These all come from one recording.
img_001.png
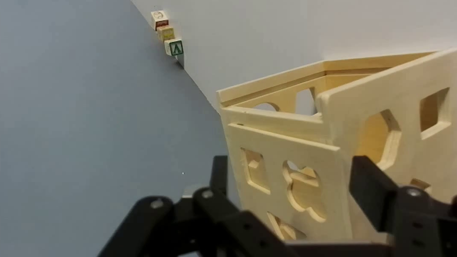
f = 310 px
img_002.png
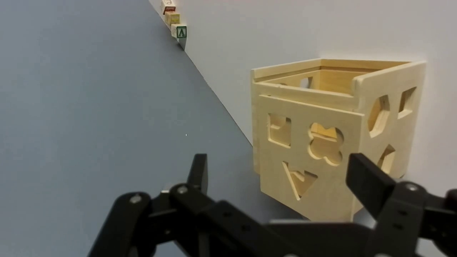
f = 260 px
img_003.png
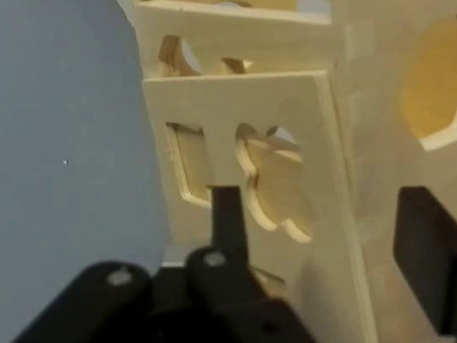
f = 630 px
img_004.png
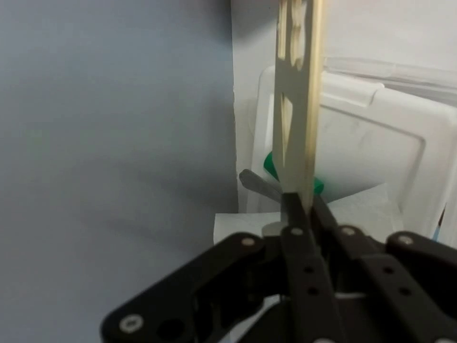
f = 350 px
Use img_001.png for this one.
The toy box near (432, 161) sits 23.3 cm from the camera.
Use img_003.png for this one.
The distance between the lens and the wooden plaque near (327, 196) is 19.3 cm.
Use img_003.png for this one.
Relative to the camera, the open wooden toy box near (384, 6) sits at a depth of 17.6 cm.
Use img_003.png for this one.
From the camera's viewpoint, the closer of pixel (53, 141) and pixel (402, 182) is pixel (402, 182).
